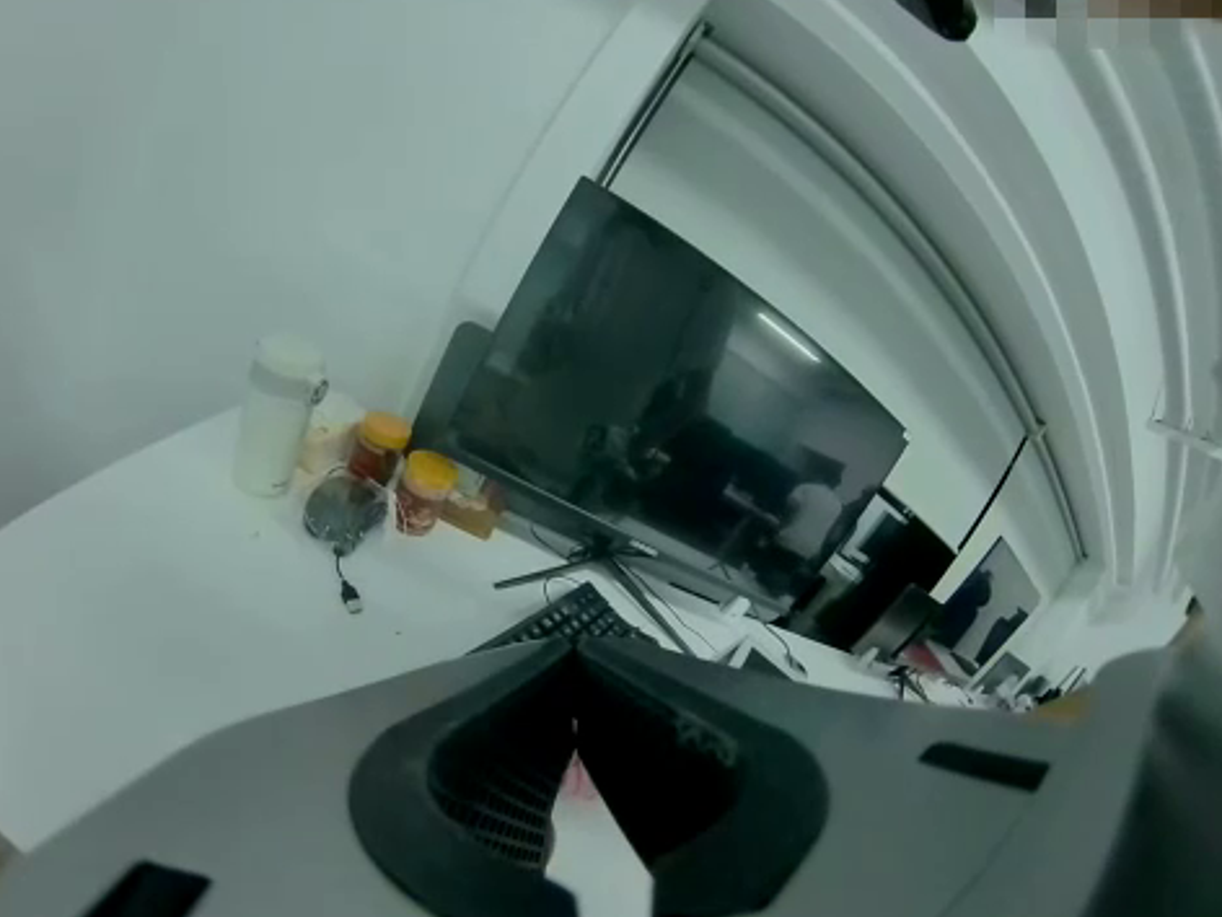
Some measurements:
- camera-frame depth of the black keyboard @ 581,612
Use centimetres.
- Somewhere near 46.2 centimetres.
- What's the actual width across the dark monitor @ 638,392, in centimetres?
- About 37.7 centimetres across.
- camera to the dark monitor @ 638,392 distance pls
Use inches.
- Its depth is about 18.2 inches.
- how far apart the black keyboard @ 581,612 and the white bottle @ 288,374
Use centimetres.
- My estimate is 41.5 centimetres.
